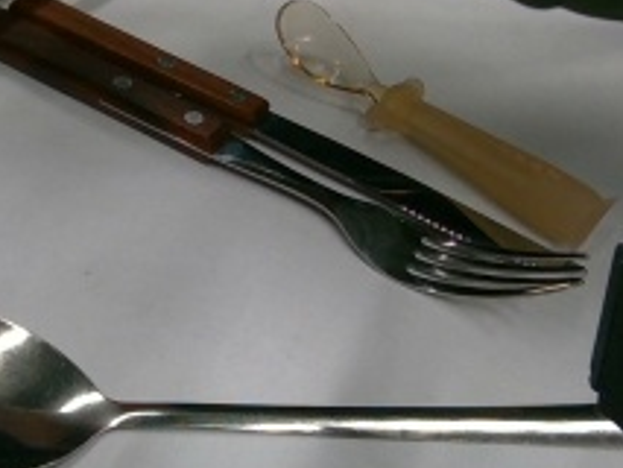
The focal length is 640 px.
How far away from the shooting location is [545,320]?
0.609 feet

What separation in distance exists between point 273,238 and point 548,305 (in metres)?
0.080

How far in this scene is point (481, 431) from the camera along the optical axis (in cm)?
15.6

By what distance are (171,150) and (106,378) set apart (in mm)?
80

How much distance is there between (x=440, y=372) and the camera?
16.5 centimetres

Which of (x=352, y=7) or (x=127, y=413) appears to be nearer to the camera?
(x=127, y=413)

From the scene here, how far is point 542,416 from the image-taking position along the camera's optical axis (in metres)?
0.162

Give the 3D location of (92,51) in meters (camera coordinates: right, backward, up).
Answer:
(-0.073, -0.204, 0.061)

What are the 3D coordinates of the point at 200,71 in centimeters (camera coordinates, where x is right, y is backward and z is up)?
(-3.7, -20.5, 5.3)

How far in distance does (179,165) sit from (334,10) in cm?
12.3

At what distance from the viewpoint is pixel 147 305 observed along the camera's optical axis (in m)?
0.156

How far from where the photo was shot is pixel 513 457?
0.154 meters

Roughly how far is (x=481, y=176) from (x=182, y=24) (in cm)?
12.5

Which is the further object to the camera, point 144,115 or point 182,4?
point 182,4

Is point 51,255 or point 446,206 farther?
point 446,206

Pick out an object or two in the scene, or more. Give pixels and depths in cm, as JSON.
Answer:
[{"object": "translucent plastic spoon", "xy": [443, 141], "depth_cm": 21.2}, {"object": "wooden-handled fork", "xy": [311, 185], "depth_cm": 19.1}, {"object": "wooden-handled knife", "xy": [194, 77], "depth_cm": 20.2}, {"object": "steel spoon", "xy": [194, 422], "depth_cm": 13.9}]

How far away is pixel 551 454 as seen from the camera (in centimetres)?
15.8

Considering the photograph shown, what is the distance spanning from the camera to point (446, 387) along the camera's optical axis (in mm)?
162
